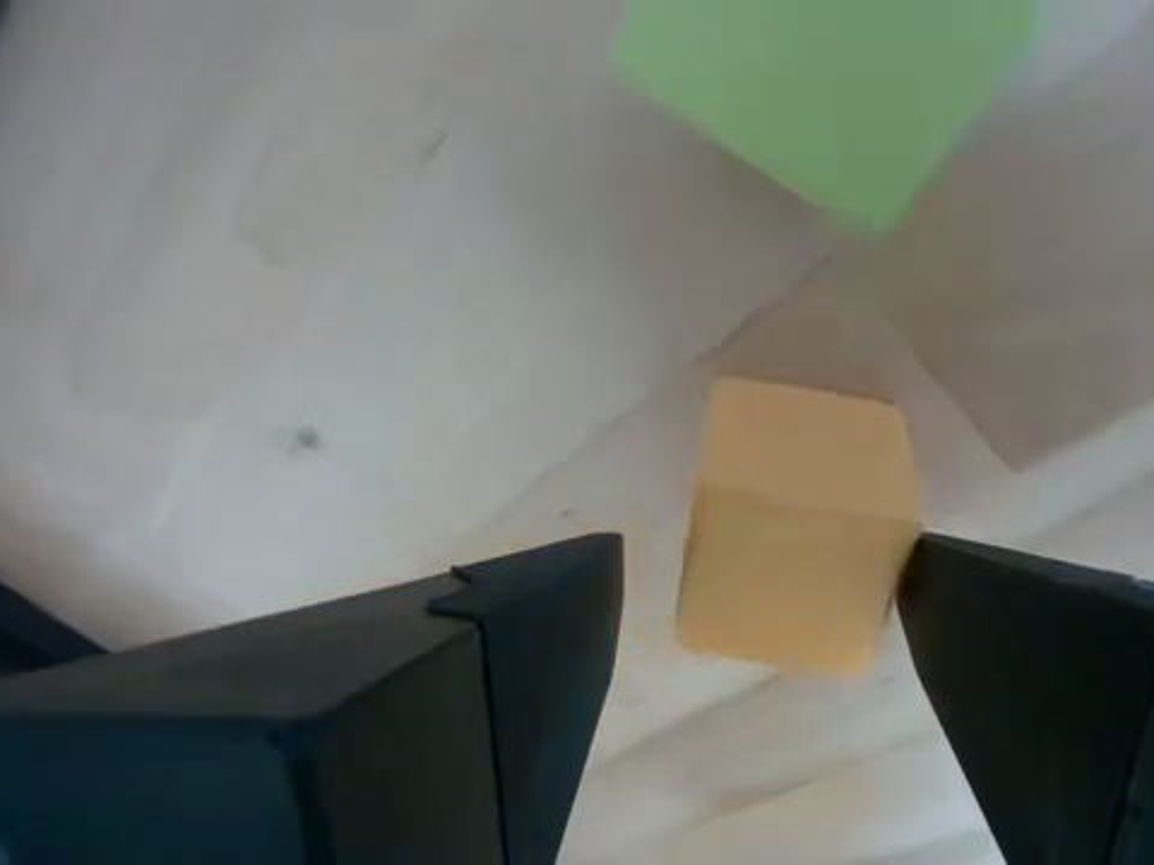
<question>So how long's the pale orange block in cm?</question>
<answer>I make the pale orange block about 4.2 cm.</answer>
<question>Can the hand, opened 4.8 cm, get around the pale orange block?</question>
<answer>Yes.</answer>
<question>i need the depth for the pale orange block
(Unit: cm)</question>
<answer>Its depth is about 10.1 cm.</answer>
